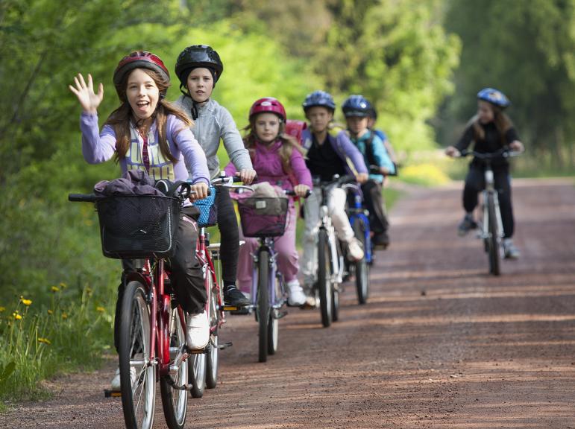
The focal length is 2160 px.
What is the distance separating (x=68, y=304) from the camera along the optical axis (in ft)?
64.2

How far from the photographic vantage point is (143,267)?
443 inches

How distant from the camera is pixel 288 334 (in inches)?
747

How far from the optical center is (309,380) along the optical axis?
14.6m

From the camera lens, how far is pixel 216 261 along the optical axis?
50.0ft

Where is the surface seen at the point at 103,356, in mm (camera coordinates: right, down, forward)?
(-1463, 1128, 17172)

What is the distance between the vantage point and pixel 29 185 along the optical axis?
26.9 meters

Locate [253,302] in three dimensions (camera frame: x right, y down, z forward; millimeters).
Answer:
(-264, 679, 16609)

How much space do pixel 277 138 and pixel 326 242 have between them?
194 cm

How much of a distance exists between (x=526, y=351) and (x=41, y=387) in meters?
3.65

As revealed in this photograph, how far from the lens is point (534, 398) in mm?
12773

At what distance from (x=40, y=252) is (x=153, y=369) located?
13.9m

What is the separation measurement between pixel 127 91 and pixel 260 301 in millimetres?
4701

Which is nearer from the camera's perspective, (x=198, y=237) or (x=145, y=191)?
(x=145, y=191)

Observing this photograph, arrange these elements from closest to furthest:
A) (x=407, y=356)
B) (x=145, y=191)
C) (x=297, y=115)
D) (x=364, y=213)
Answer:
(x=145, y=191), (x=407, y=356), (x=364, y=213), (x=297, y=115)

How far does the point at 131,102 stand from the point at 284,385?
10.6 feet

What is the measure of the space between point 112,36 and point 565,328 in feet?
30.9

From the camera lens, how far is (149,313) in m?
11.1

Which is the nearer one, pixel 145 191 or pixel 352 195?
pixel 145 191

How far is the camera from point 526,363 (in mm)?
15023

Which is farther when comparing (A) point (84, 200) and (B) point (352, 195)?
(B) point (352, 195)

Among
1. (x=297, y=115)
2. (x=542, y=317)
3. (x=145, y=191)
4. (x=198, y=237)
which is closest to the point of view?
(x=145, y=191)

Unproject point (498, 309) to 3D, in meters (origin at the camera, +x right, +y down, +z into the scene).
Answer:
(1.98, 0.89, 20.30)
